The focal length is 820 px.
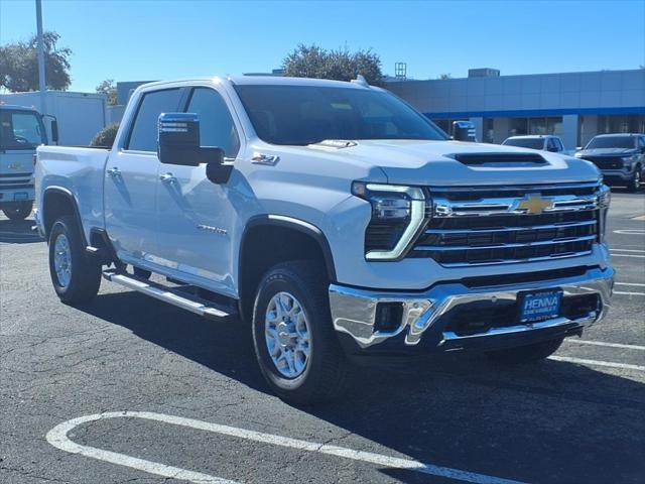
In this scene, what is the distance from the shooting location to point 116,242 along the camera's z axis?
24.8 feet

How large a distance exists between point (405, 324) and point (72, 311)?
15.9 feet

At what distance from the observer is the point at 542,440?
4.79 meters

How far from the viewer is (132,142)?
7.48 meters

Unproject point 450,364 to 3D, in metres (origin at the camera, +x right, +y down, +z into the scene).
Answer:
(1.00, 0.96, 6.41)

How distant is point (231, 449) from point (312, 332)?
857 mm

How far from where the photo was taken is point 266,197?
5395 millimetres

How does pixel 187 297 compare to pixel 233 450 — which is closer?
pixel 233 450

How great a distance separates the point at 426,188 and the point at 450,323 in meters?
0.78

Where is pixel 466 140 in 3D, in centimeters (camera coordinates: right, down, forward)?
(125, -88, 714)

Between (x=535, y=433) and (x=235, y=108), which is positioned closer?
(x=535, y=433)

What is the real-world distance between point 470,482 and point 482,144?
2.63 m

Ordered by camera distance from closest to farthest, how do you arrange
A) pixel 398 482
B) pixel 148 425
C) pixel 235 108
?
pixel 398 482 → pixel 148 425 → pixel 235 108

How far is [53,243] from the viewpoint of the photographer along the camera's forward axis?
875cm

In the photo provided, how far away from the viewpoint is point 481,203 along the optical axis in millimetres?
4746

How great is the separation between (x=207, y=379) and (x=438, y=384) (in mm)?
1687

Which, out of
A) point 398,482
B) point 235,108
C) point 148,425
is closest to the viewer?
point 398,482

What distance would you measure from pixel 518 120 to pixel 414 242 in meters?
42.2

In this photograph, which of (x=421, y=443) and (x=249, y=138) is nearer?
(x=421, y=443)

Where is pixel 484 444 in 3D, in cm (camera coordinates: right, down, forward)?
(93, 116, 473)

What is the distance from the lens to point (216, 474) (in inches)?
171

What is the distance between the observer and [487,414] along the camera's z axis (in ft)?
17.2

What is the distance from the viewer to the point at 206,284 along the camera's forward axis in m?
6.22
